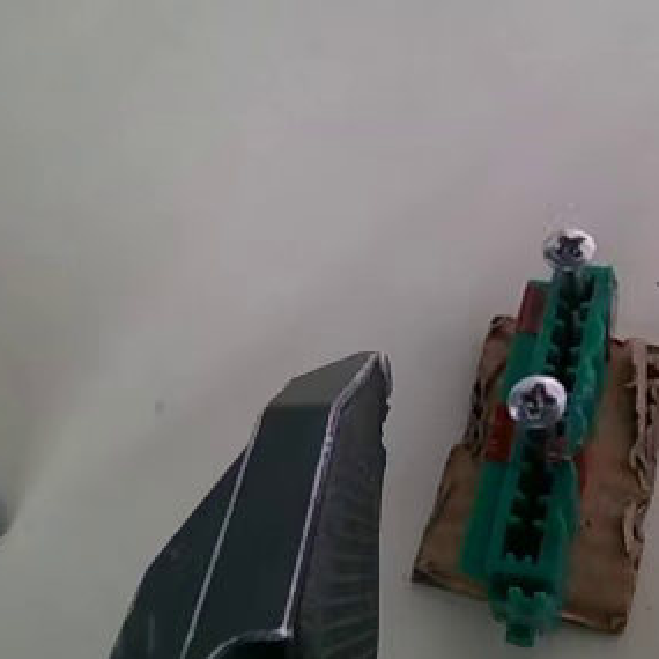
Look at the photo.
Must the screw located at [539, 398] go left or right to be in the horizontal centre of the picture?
left
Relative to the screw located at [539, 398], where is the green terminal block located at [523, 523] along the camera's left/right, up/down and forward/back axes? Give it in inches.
left: 0.1 inches, down: 0.6 inches, back: 0.1 inches
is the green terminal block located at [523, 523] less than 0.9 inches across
yes
